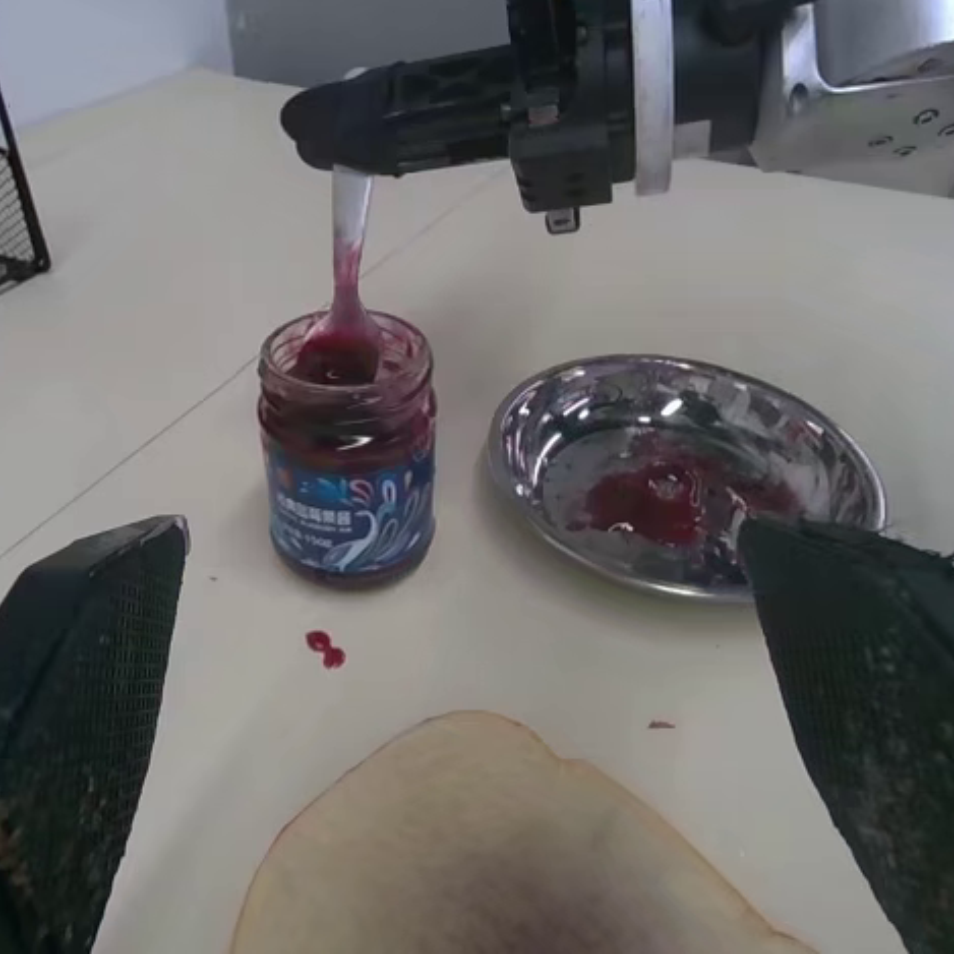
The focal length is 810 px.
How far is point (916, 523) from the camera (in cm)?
30.0
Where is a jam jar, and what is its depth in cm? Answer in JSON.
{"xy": [346, 446], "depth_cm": 23.2}
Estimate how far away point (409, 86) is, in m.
0.240
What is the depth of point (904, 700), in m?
0.070
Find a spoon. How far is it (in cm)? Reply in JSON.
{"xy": [342, 344], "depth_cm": 24.5}
